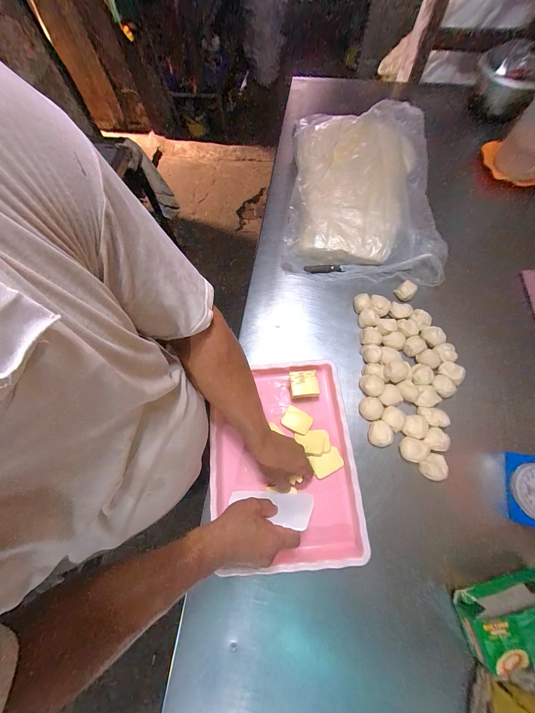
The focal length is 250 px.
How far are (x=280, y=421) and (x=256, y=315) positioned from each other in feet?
0.876

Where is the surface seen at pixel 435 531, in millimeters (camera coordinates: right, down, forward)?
(316, 330, 462)

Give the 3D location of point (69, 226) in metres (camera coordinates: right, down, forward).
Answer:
(-0.122, -0.080, 0.152)

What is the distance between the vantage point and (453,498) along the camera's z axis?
1.560ft

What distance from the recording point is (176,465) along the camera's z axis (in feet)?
1.056

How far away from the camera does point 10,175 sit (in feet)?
0.405

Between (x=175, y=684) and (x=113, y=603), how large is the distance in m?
0.293

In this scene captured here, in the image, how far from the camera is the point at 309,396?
0.535 m

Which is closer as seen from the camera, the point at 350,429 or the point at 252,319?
the point at 350,429

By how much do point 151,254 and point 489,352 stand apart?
721 millimetres

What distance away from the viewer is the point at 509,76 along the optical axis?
709 millimetres

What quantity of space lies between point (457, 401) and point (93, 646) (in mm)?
714

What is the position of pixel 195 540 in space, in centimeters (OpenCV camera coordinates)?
(-9.5, 24.4, 32.6)

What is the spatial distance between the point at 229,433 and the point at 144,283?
0.362 meters

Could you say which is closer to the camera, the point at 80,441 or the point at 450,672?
the point at 80,441

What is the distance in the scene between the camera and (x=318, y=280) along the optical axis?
0.639 metres

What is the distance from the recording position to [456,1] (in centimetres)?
77.8

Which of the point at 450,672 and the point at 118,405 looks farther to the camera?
the point at 450,672

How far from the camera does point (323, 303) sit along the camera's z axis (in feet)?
2.050

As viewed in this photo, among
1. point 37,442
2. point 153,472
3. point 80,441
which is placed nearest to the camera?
point 37,442

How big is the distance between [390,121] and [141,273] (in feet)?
3.111

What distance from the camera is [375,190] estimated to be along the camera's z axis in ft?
2.134

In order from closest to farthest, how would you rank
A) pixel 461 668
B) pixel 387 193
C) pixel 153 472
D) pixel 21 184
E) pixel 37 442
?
pixel 21 184 < pixel 37 442 < pixel 153 472 < pixel 461 668 < pixel 387 193
